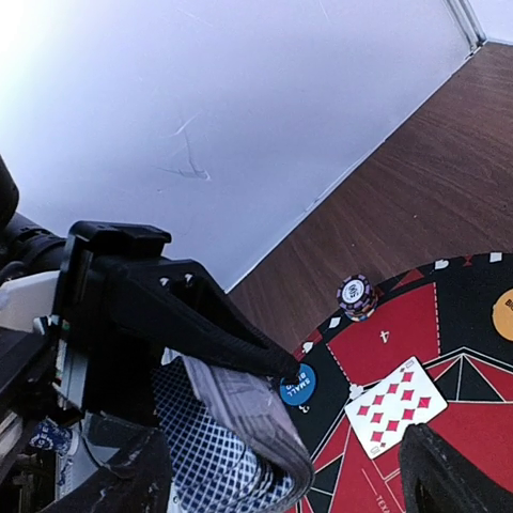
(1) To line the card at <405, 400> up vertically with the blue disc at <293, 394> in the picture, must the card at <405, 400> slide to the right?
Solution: no
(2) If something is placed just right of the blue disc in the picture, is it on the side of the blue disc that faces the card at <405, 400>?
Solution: yes
